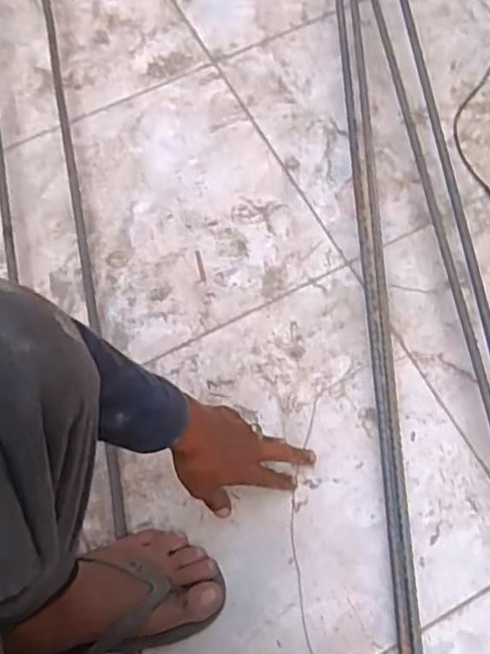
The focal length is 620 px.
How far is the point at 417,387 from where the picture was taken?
671 millimetres

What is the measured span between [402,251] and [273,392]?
0.240 m

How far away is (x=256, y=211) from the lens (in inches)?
32.58

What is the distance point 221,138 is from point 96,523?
1.751 feet

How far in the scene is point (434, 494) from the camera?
61.2cm

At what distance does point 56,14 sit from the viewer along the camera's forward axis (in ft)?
3.542

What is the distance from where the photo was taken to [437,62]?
893 mm

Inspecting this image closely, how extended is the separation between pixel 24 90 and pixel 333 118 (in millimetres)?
457

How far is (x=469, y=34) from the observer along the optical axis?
2.995ft

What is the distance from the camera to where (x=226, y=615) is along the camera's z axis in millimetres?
605

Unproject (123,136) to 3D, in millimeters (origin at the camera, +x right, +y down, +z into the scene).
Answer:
(-155, -260, 939)

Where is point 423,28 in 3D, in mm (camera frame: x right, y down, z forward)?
(272, -435, 927)

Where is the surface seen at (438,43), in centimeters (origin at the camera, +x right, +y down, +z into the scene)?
(29.1, -41.0, 91.1)

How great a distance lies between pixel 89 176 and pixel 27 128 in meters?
0.135

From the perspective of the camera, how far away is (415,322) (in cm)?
71.2

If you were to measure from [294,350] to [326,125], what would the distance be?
339mm

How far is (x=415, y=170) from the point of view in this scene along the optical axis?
2.672 ft
